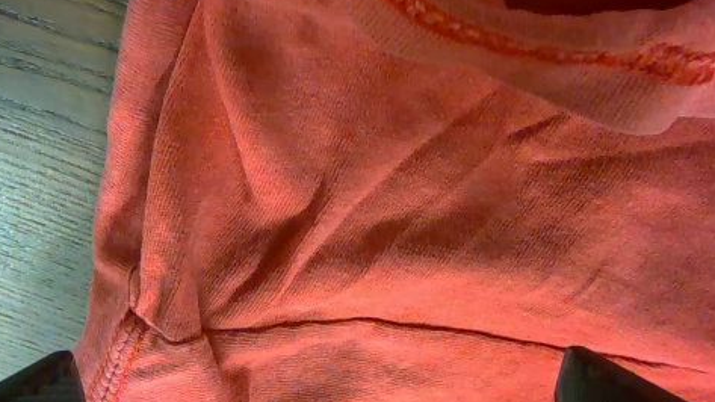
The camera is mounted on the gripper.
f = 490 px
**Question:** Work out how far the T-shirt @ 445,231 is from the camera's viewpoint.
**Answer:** It's about 0.115 m away.

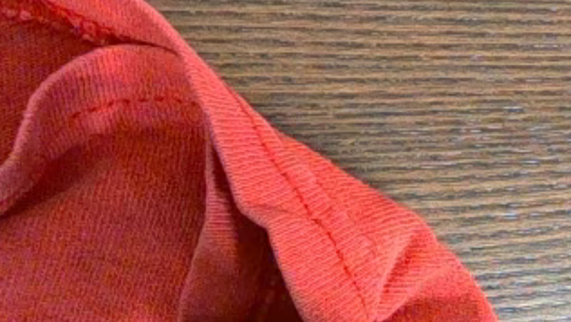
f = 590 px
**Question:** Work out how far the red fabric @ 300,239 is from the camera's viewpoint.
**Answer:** It's about 0.093 m away.

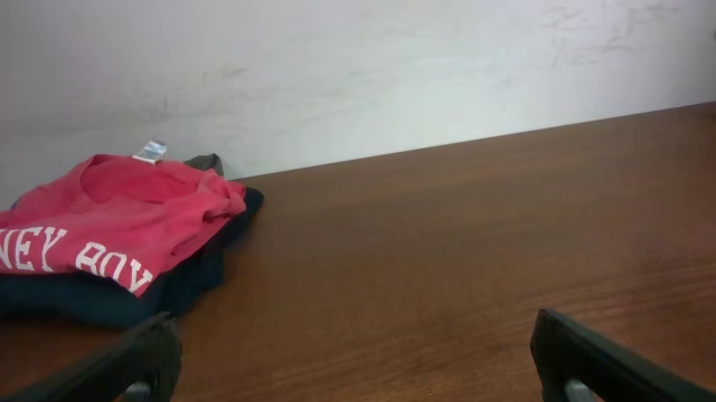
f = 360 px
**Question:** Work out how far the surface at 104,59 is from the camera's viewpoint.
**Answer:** It's about 0.494 m away.

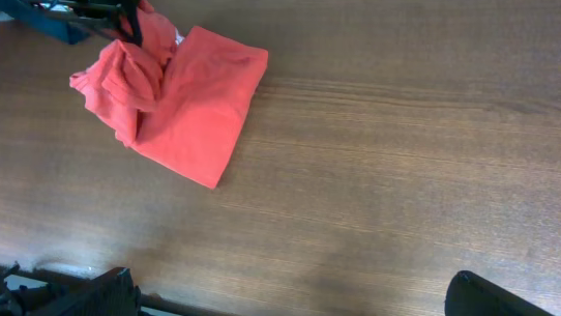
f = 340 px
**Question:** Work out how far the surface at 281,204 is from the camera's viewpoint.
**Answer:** It's about 0.474 m away.

